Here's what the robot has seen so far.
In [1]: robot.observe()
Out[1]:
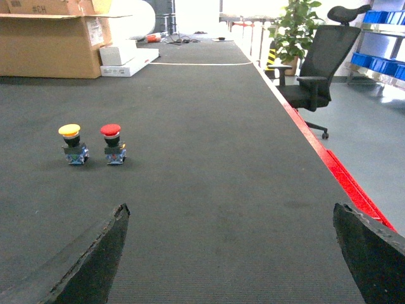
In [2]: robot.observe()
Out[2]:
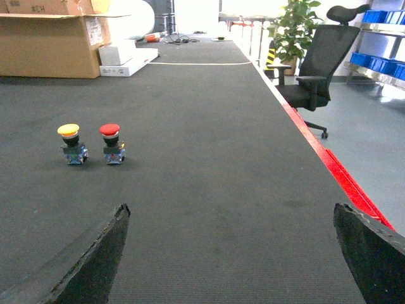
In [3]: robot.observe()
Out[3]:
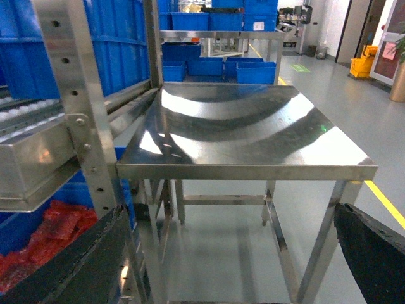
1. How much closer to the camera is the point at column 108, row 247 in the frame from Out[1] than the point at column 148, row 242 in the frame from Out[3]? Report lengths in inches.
22.6 inches
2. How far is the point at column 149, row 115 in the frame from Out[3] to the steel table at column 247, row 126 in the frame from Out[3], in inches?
11.5 inches
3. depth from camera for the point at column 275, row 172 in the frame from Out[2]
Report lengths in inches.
20.3 inches
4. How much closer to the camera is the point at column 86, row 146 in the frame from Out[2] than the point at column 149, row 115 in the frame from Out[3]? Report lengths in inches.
6.9 inches
